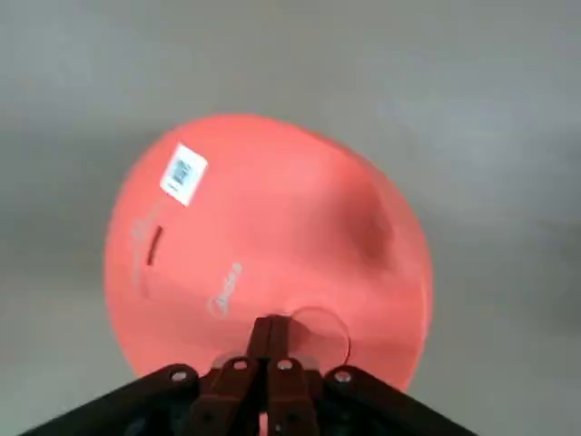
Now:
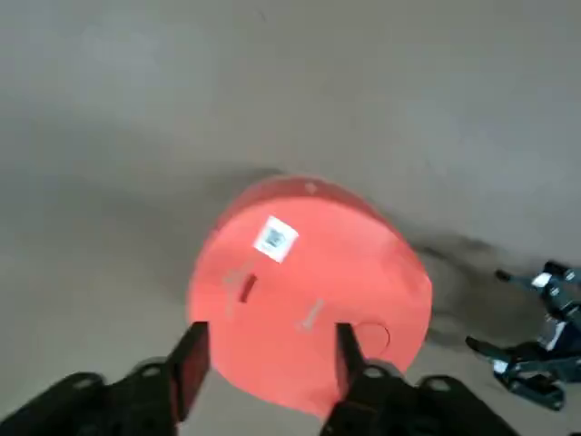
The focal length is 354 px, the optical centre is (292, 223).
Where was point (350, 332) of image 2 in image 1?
on the gripper
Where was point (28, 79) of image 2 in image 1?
out of view
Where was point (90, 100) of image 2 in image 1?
out of view
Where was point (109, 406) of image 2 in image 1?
on the gripper
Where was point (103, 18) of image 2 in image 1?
out of view
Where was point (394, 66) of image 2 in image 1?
out of view
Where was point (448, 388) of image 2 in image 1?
on the gripper
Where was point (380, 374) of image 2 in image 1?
on the gripper
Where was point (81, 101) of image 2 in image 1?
out of view
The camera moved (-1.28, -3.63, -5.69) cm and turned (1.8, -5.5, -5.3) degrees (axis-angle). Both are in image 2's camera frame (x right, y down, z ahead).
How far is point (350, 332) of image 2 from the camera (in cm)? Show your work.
Same point in image 1: it moves with the camera, so can't triangulate
Estimated depth ≈ 13.5 cm
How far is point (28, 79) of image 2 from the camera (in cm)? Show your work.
Same point in image 1: out of view, so can't triangulate
Estimated depth ≈ 39.4 cm
